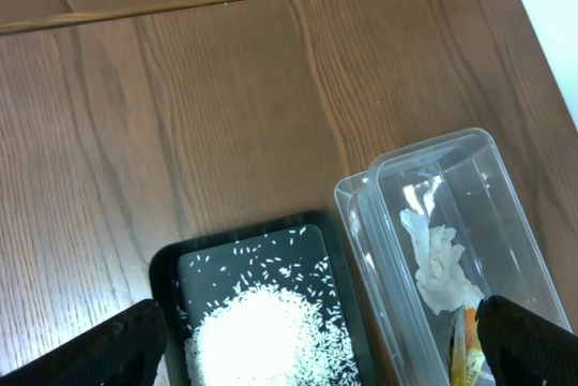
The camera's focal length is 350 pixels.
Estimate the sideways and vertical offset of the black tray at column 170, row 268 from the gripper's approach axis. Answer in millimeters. It's 155mm to the left and 158mm down.
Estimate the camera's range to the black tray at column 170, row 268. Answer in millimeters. Close to 363mm.
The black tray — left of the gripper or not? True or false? True.
